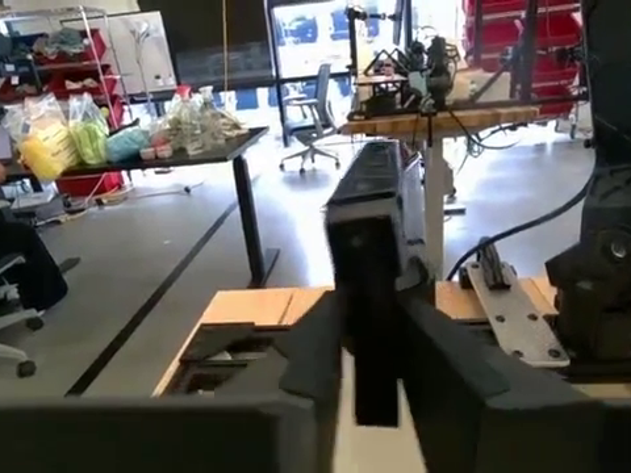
| farther of pixel [166, 421] and pixel [468, 209] | pixel [468, 209] |
| measured distance pixel [380, 95] to pixel [468, 209] | 1.33 m |
| pixel [90, 276] depth from viewpoint | 2.68 m |
| which nearer pixel [380, 95] or pixel [16, 338] | pixel [380, 95] |
| direct distance pixel [90, 276]–pixel [166, 421] | 2.99 m |
